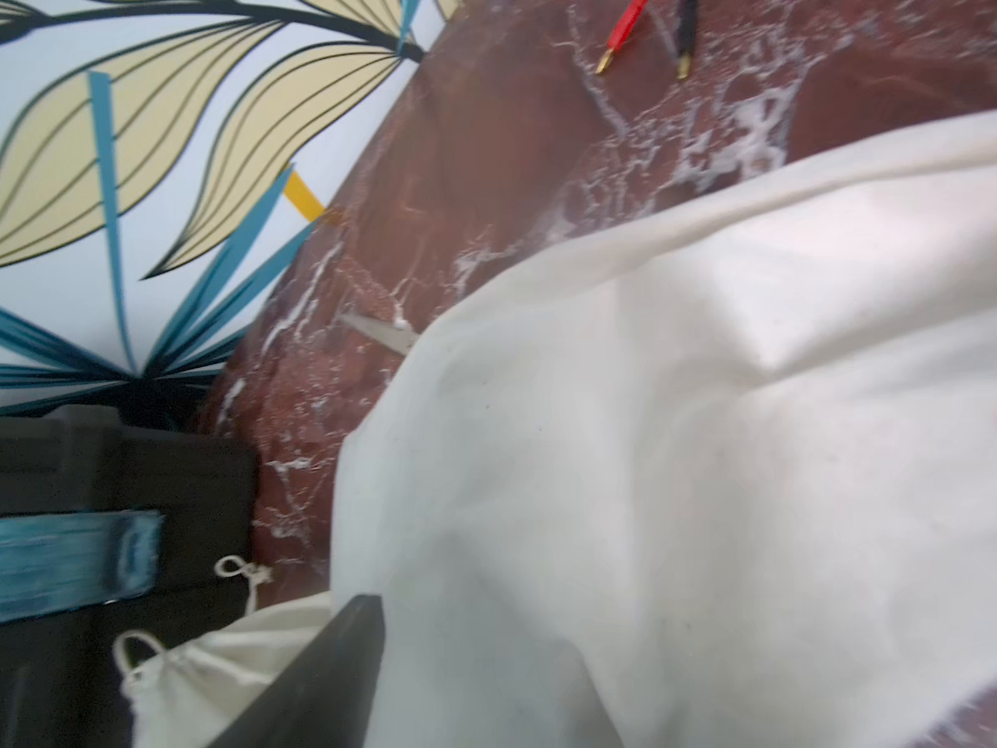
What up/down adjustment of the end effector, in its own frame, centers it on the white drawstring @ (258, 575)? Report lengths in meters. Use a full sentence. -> The gripper's vertical error to the white drawstring @ (258, 575), expressed in its own frame, is 0.173 meters down.
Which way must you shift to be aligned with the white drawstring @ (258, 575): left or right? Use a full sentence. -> The lateral correction needed for the white drawstring @ (258, 575) is to the left.
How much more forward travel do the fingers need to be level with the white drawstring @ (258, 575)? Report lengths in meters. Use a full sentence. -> Counting only the direction the gripper points, the white drawstring @ (258, 575) is ahead of the jaw tips by 0.148 meters.
